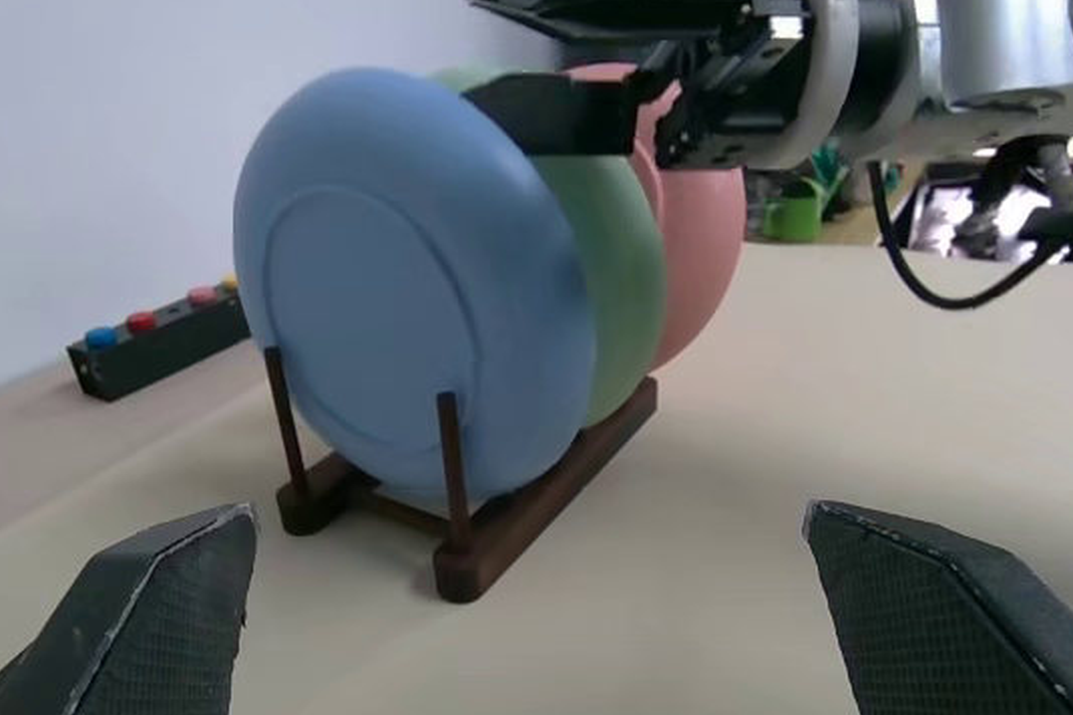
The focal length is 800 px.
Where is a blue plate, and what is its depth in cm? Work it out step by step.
Pixel: (406, 258)
Edge pixels: (305, 86), (526, 483)
Size in the image = √((526 − 305)² + (483 − 86)²) = 454 px
Real size ≈ 17.9 cm
Distance = focal length × real size / size in the image = 800 × 17.9 / 454 = 31.5 cm
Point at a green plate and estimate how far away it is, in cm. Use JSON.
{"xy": [599, 191], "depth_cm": 32.6}
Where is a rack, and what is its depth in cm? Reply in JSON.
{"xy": [483, 539], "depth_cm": 35.8}
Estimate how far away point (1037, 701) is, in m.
0.06
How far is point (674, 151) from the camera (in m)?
0.28
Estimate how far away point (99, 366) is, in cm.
56.8
